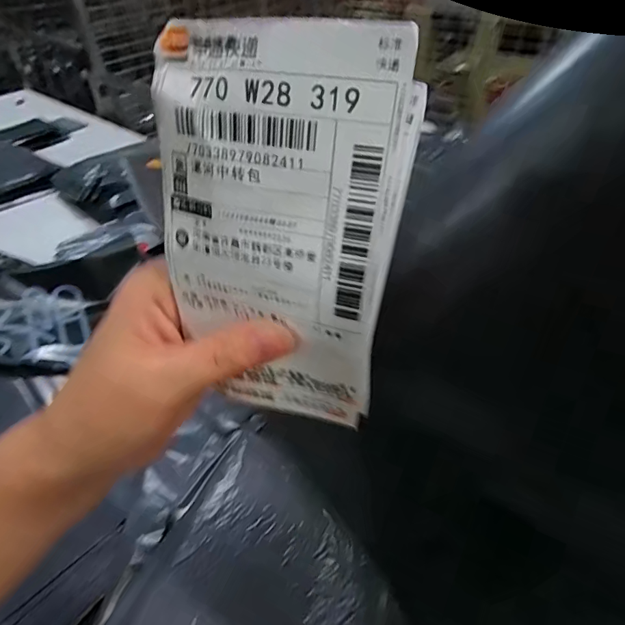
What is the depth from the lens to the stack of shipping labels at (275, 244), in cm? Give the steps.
Opposite edges: (293, 17), (296, 414)
Real size across the line of sight ~ 13.3 cm
Apparent size = sqrt((296 - 293)**2 + (414 - 17)**2) = 397 px
Focal length ~ 440 px
Distance from the camera = focal length * real size / apparent size = 440 * 13.3 / 397 = 14.7 cm
